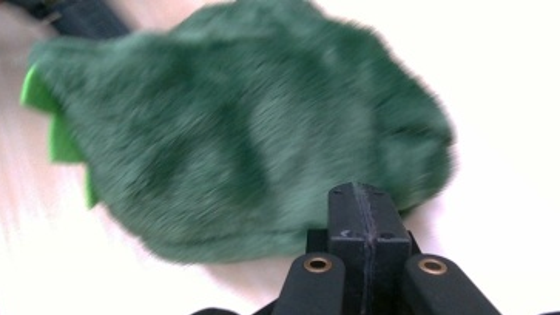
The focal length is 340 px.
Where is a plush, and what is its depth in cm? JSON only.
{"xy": [250, 155], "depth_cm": 13.2}
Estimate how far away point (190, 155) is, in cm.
12.8
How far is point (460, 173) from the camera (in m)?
0.168
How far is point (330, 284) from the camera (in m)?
0.064
